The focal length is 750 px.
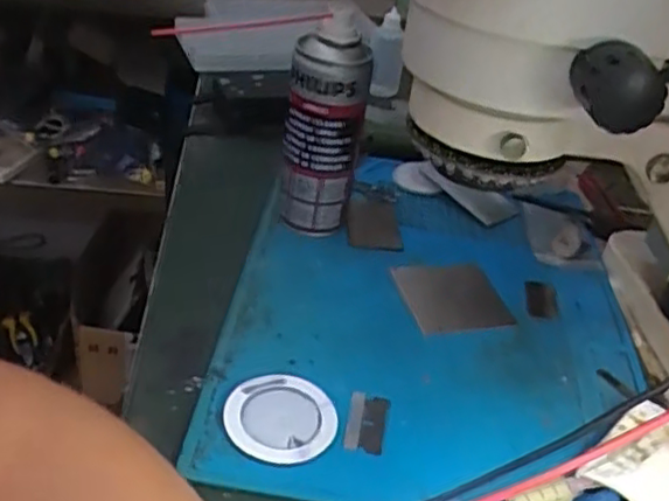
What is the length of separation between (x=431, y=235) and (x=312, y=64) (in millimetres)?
161

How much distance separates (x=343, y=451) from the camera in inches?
14.56

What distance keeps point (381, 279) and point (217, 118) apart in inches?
9.73

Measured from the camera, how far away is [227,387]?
394 mm

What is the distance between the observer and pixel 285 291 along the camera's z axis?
46.1 cm

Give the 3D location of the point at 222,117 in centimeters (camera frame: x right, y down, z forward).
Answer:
(-9.7, -11.5, 64.4)

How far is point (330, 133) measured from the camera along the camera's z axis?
46.6 cm

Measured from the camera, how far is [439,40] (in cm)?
35.2

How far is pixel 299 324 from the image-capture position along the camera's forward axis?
1.447 feet

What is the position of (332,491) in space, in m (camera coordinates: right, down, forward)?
(-0.001, 0.113, 0.351)

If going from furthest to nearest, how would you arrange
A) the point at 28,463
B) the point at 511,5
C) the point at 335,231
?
the point at 335,231, the point at 511,5, the point at 28,463

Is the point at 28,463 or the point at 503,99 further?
the point at 503,99

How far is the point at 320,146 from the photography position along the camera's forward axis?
1.561 ft

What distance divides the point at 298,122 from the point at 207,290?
0.396 feet

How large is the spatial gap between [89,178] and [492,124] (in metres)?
0.740

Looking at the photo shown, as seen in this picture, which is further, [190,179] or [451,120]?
[190,179]

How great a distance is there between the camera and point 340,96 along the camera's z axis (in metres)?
0.453

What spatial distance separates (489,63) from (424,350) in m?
0.177

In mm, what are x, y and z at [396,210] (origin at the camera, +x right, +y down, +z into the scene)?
(47, -30, 566)

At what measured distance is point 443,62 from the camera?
36.0 centimetres

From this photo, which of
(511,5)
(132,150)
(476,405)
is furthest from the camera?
(132,150)

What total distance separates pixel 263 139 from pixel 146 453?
39.1 centimetres
